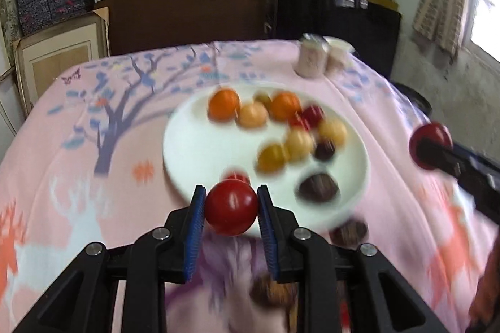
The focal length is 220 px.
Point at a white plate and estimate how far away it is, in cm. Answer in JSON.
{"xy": [194, 160], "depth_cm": 26.1}
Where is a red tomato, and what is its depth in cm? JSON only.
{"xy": [231, 207], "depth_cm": 10.6}
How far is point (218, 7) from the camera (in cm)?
98.7
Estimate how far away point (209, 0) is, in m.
0.96
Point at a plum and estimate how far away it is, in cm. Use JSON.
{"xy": [419, 138], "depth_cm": 11.5}
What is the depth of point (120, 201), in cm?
22.4
